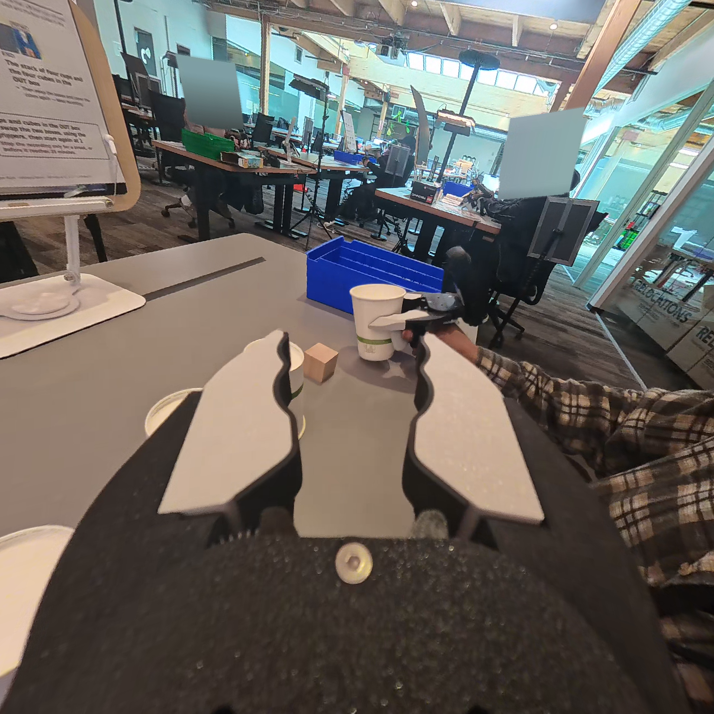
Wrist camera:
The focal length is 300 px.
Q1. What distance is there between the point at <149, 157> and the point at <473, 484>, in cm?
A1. 643.5 cm

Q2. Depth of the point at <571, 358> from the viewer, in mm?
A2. 2489 mm

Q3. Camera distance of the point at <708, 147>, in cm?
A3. 276.7 cm

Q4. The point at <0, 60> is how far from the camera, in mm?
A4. 321 mm

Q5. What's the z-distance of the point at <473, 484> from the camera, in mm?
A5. 66 mm

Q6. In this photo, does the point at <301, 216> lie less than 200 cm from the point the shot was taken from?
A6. no

